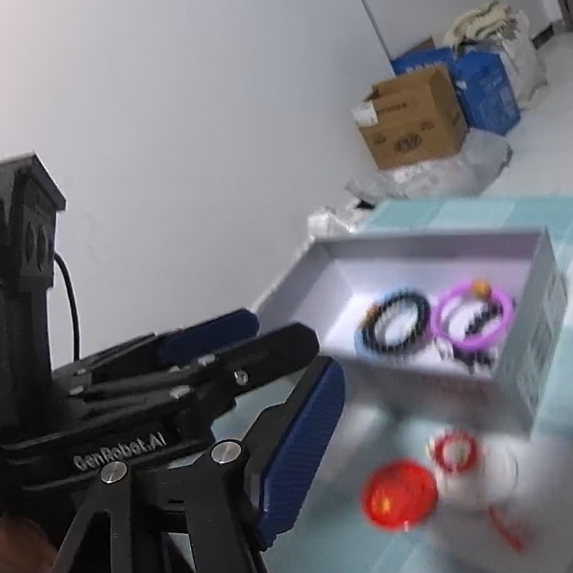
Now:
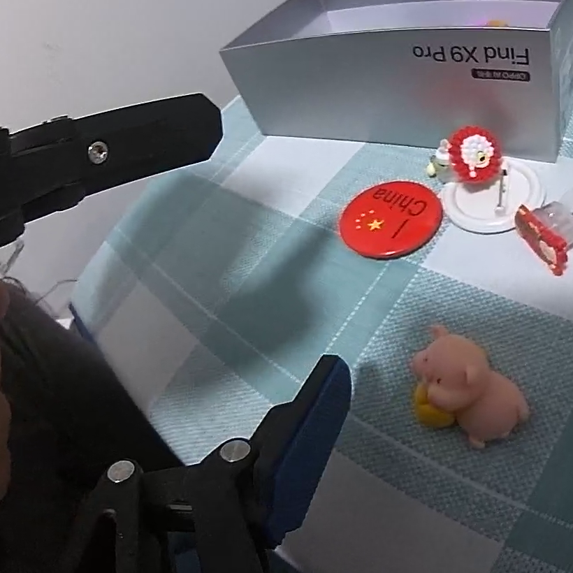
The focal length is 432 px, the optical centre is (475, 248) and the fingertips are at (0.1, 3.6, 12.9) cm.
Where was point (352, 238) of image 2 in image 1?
[369, 515]
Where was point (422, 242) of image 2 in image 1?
[422, 515]
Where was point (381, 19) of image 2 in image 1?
[383, 279]
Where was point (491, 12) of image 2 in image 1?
[473, 275]
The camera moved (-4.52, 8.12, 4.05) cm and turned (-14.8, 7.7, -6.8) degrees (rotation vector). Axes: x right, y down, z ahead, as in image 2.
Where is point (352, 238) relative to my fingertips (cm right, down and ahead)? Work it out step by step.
Match in image 1: (369, 515)
Lens distortion: too large to triangulate
Depth by eye ≈ 16.3 cm
Right of the camera ≈ -4.8 cm
Down from the camera ≈ -0.4 cm
From the fingertips = (right, down, depth) - fingertips = (-4.8, -0.4, 16.3) - (0.1, 3.6, 12.9) = (-4.9, -4.0, 3.4) cm
Between the fingers? no
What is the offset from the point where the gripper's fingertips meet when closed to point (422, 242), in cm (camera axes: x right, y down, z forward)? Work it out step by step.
Match in image 1: (422, 515)
Lens distortion: too large to triangulate
Depth by eye ≈ 16.2 cm
Right of the camera = (x - centre x) · depth / focal length = (422 - 475) · 16.2 / 432 = -2.0 cm
Down from the camera = (y - centre y) · depth / focal length = (242 - 248) · 16.2 / 432 = -0.2 cm
From the fingertips = (right, down, depth) - fingertips = (-2.0, -0.2, 16.2) - (0.1, 3.6, 12.9) = (-2.1, -3.8, 3.3) cm
Between the fingers? no
